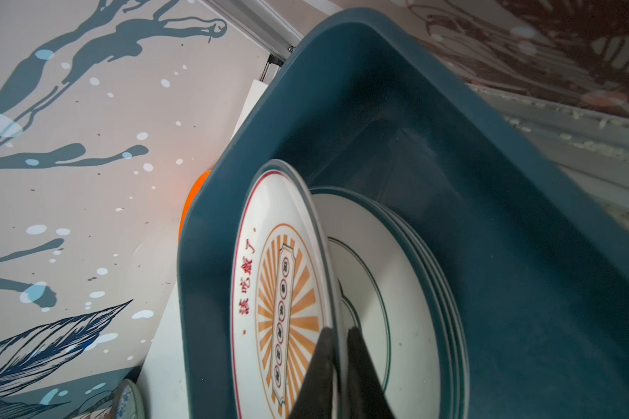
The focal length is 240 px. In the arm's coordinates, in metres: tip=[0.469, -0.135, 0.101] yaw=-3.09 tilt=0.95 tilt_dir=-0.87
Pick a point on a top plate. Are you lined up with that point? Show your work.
Top plate: at (283, 305)
Spot straight below the gripper: (393, 318)
Error right in the picture: about -0.068 m
Error up in the picture: about 0.003 m
Picture right, in the arm's axes = (cos(yaw), sin(yaw)) = (cos(-3.09), sin(-3.09)) = (-0.999, -0.052)
Picture up, in the arm's axes = (-sin(yaw), cos(yaw)) = (0.052, -0.999)
Move = error right * picture right + error up * picture up = -0.068 * (-0.999, -0.052) + 0.003 * (0.052, -0.999) = (0.068, 0.001) m
Target = tip + move = (0.469, -0.135) + (0.068, 0.001) = (0.537, -0.134) m
Length of the move = sqrt(0.068^2 + 0.001^2) = 0.068 m
Lined up (within 0.02 m)? 0.068 >= 0.02, so no
